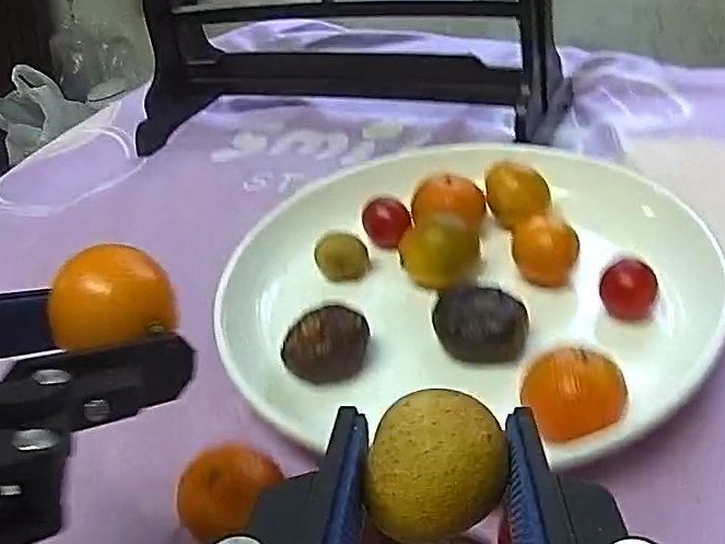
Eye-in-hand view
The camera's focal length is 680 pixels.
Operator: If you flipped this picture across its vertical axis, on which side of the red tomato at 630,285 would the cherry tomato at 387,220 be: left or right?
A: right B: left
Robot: A
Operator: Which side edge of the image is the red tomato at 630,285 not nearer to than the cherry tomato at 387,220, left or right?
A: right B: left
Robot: B
